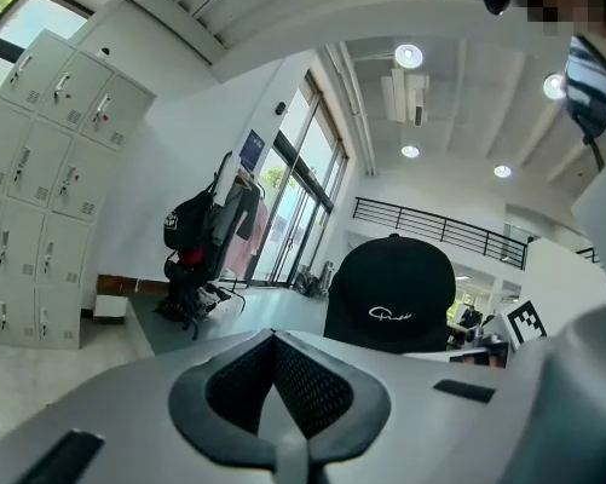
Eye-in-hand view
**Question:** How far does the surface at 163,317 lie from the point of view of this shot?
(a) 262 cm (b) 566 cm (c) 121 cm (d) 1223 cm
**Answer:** c

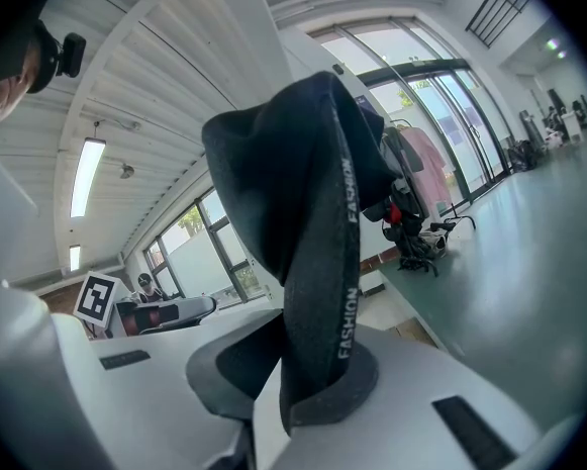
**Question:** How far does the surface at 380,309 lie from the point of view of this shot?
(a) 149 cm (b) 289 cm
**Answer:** a

